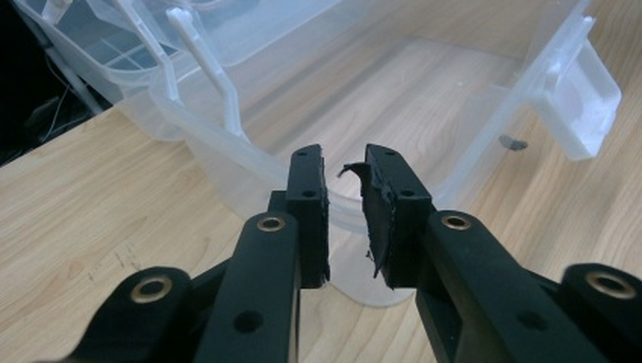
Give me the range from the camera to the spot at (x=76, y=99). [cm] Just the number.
161.4
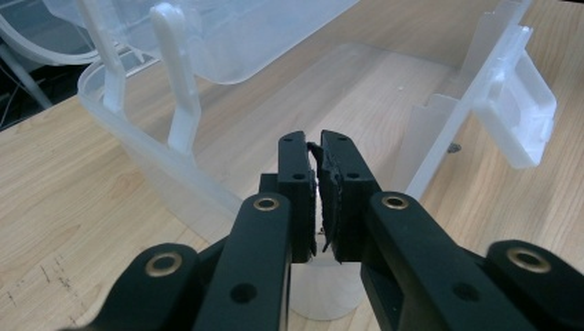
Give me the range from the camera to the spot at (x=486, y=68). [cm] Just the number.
14.9
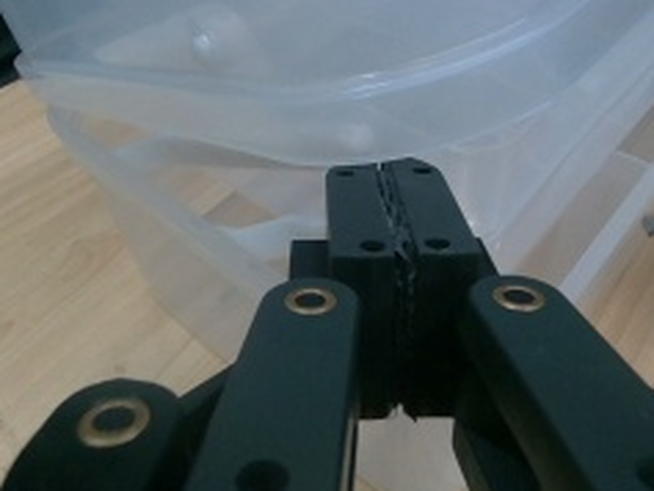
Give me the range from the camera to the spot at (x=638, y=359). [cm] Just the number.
24.0
